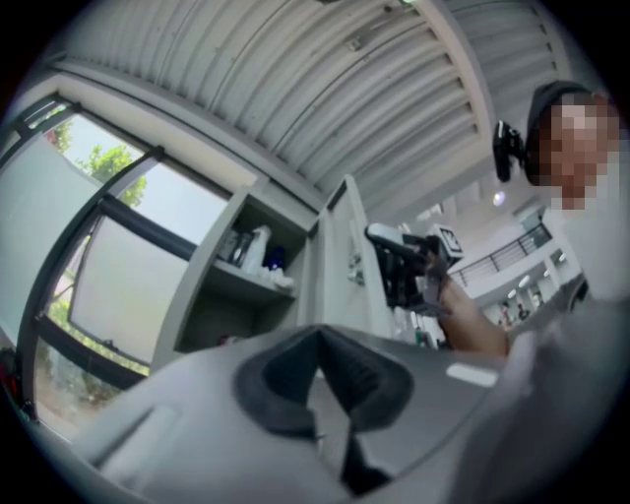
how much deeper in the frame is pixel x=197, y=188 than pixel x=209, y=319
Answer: About 0.56 m.
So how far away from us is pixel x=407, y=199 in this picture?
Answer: About 1.36 m.
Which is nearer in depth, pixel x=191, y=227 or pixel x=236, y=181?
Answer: Pixel x=191, y=227.
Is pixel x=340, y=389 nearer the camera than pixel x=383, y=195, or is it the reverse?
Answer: Pixel x=340, y=389.
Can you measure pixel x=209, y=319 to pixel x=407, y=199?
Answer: About 1.81 m.
